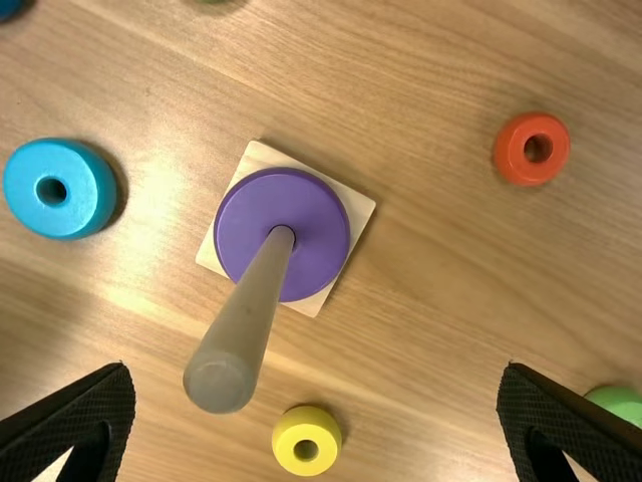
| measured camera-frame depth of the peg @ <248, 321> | 10.7 centimetres |
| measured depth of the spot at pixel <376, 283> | 26.4 centimetres |
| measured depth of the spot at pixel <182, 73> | 23.4 centimetres |
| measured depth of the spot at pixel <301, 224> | 21.5 centimetres |
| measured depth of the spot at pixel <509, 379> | 9.0 centimetres |
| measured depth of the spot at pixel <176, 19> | 22.7 centimetres |
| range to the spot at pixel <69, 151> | 22.4 centimetres |
